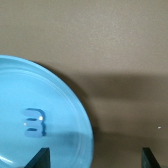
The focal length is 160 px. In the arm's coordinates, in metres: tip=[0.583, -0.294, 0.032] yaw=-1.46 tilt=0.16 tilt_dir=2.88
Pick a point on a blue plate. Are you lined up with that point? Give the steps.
Blue plate: at (0, 94)
Where the gripper would land: (100, 132)
Offset right in the picture ≈ -0.123 m
Offset up in the picture ≈ 0.053 m
Picture right, in the arm's axes = (cos(yaw), sin(yaw)) = (cos(-1.46), sin(-1.46)) = (0.111, -0.994)
Picture up, in the arm's axes = (-sin(yaw), cos(yaw)) = (0.994, 0.111)
Move = offset right × picture right + offset up × picture up = -0.123 × (0.111, -0.994) + 0.053 × (0.994, 0.111) = (0.039, 0.128) m
Target = tip + move = (0.583, -0.294) + (0.039, 0.128) = (0.622, -0.166) m
Distance to move = √(0.039² + 0.128²) = 0.134 m
Lined up (within 0.02 m)? 0.134 ≥ 0.02, so no
